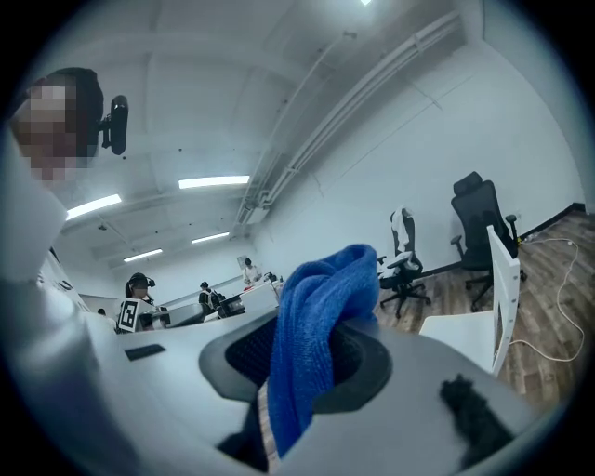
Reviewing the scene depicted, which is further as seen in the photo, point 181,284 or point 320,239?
point 181,284

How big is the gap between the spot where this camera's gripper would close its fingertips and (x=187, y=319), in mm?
220

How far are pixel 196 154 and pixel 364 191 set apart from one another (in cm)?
322.1

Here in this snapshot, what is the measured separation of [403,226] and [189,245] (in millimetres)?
5904

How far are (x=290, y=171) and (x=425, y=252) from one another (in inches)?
109.54

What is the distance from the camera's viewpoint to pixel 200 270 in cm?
421.8

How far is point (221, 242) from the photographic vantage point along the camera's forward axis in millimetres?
4974

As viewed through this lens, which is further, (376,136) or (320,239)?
(320,239)

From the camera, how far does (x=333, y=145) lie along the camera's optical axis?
236.2 centimetres

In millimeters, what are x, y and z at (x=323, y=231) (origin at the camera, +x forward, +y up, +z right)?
(3023, 137, 490)

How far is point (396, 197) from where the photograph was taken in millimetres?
1829

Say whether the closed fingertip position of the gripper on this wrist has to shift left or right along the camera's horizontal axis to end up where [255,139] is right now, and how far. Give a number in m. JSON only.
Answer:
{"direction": "left", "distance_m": 0.951}

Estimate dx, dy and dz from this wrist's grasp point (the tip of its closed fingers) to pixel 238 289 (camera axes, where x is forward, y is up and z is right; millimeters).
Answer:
(4597, -1860, -2262)

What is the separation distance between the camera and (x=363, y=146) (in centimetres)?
198.1

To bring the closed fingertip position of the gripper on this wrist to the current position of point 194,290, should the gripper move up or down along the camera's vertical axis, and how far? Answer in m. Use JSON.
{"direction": "down", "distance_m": 1.733}

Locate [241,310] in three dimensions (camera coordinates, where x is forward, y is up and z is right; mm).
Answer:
(1518, -898, -722)

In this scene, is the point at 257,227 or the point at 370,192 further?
the point at 257,227

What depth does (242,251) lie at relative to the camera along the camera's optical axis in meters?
5.30

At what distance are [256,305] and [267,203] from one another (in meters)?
2.98

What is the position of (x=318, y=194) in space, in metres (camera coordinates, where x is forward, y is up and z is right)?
(2.910, 0.910, 0.381)

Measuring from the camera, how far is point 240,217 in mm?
4127

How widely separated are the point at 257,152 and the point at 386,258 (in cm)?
332.1

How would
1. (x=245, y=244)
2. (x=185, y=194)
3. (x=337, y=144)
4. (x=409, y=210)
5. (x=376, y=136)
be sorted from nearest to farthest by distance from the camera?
(x=409, y=210) → (x=376, y=136) → (x=337, y=144) → (x=185, y=194) → (x=245, y=244)

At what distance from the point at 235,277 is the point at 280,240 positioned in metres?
2.29

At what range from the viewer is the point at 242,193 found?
360.8 cm

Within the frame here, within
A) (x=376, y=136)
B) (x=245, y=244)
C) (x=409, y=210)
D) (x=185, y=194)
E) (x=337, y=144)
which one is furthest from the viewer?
(x=245, y=244)

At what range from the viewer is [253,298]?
1.23 meters
